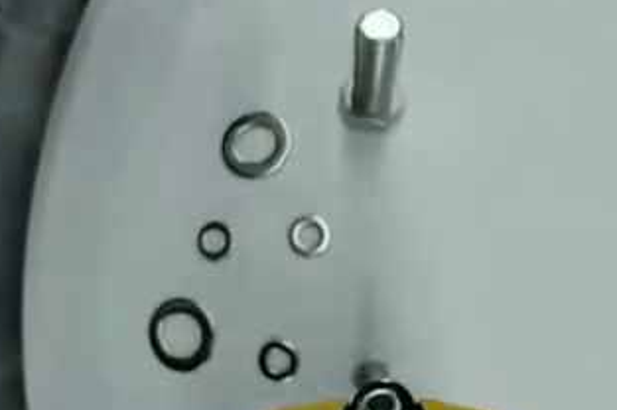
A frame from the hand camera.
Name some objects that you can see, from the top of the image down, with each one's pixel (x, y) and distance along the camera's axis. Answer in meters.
1. silver metal bolt: [371, 99], 0.186 m
2. metal washer ring: [265, 119], 0.205 m

